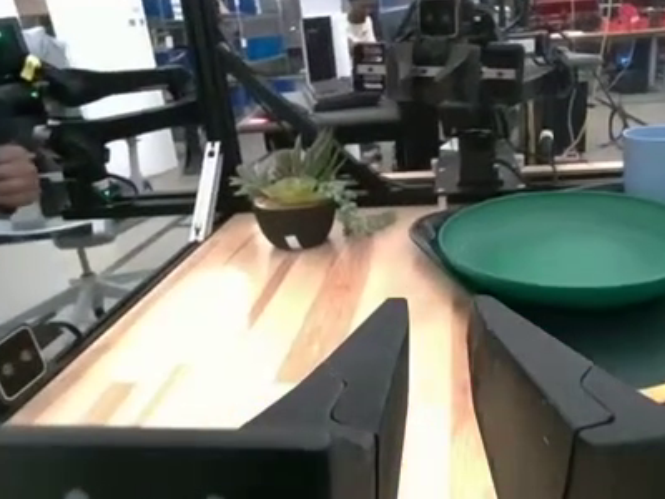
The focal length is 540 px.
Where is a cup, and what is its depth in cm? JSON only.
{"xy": [659, 145], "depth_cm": 57.7}
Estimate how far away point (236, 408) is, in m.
0.38
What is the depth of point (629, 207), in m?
0.59
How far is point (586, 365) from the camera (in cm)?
7.5
